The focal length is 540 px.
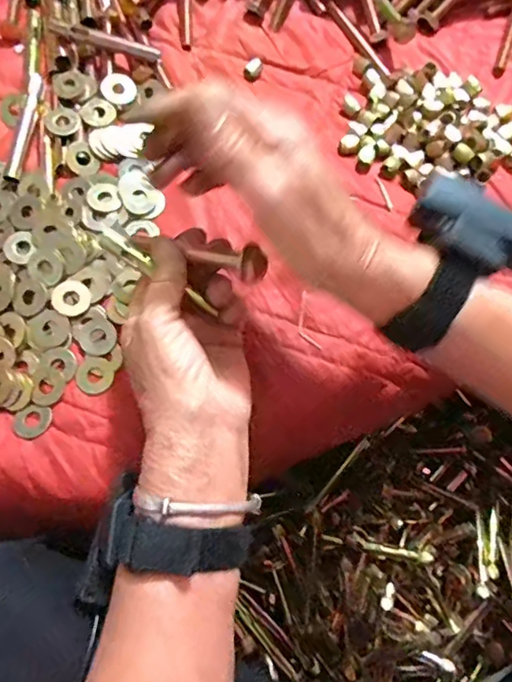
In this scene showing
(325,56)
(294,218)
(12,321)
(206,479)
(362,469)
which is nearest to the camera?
(294,218)

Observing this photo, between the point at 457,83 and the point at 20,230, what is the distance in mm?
347

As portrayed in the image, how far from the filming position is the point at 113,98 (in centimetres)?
41.4

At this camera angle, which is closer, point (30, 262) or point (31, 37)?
point (30, 262)

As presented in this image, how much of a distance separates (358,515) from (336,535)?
2.9cm

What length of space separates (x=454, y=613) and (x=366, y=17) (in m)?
0.548

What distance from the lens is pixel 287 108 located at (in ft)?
1.372

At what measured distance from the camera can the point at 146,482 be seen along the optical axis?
0.272 meters

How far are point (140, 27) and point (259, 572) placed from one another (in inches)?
19.01

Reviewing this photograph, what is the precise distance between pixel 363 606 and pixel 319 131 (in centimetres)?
40.7

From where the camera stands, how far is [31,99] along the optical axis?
0.414 m

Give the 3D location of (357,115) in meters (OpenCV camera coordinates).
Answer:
(0.078, -0.175, 0.419)

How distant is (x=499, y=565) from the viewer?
0.541 meters

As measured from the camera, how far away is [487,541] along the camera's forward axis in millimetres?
548

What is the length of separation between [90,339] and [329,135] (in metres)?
0.233

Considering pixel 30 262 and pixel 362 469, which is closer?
pixel 30 262

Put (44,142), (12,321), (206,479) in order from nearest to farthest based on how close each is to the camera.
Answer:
(206,479) < (12,321) < (44,142)

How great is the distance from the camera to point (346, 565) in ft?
1.622

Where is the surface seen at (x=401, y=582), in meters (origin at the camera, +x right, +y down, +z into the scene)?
(0.143, 0.238, 0.534)

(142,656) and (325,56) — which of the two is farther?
(325,56)

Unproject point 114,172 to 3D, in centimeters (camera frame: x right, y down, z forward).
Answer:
(-10.4, -12.4, 39.8)

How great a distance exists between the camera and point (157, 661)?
9.72 inches

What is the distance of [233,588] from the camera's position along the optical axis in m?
0.280
